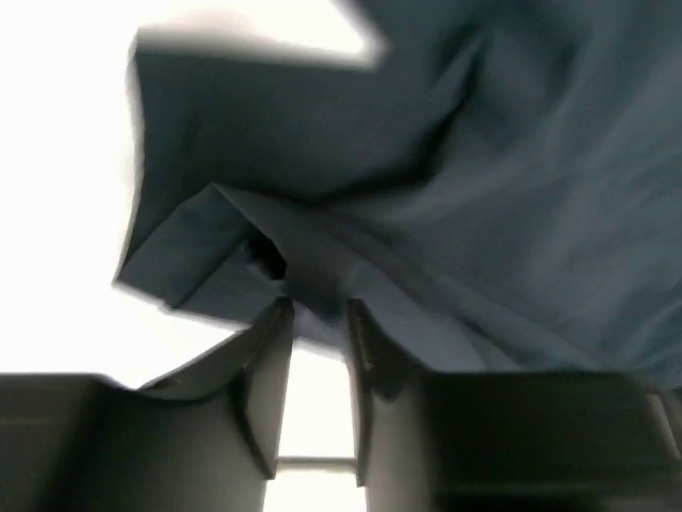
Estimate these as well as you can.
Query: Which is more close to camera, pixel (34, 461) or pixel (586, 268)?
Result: pixel (34, 461)
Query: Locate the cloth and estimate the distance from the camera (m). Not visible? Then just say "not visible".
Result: (480, 192), 0.205 m
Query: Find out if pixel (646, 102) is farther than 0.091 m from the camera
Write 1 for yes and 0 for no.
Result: 1
